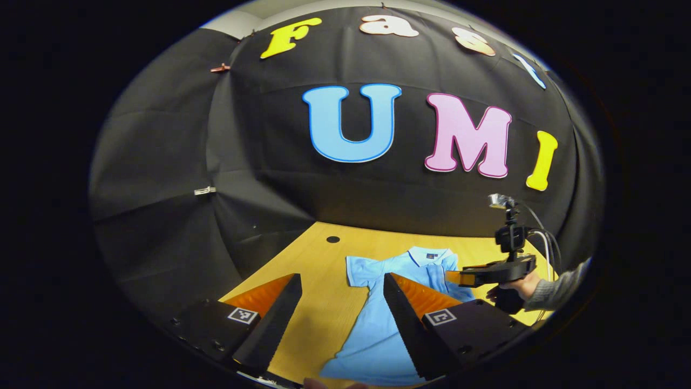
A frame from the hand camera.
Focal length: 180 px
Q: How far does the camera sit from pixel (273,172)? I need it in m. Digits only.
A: 0.676
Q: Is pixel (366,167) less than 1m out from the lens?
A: Yes
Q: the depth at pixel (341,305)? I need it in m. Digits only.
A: 0.344
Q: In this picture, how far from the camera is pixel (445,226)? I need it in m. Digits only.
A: 0.609
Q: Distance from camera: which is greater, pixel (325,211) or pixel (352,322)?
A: pixel (325,211)
